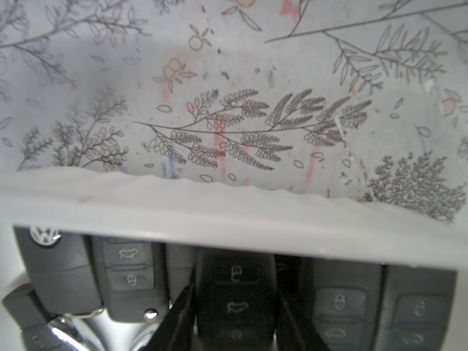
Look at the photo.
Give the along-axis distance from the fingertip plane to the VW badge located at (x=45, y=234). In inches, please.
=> 0.3 inches
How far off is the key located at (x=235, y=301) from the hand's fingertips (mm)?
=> 18 millimetres
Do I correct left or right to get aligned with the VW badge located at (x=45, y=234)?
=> left
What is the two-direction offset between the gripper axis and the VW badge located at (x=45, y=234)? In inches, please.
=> left by 3.3 inches / up by 1.1 inches
